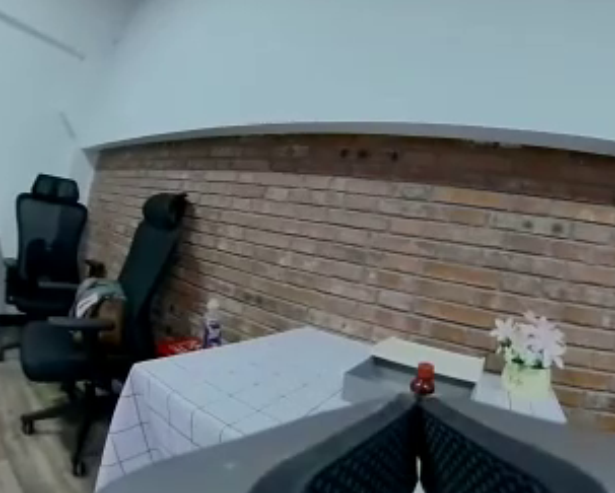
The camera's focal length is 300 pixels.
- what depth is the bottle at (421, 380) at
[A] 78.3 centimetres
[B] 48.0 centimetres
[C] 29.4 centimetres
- [B]
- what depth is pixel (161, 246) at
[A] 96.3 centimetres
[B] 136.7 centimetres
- [B]
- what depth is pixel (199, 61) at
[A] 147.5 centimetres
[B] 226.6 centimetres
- [A]
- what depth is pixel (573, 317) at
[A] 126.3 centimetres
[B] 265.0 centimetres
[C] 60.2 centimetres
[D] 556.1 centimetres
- [C]
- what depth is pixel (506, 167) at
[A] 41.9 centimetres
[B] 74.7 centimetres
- [B]
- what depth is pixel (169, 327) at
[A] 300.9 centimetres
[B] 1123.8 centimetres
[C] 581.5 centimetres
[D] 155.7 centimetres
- [D]
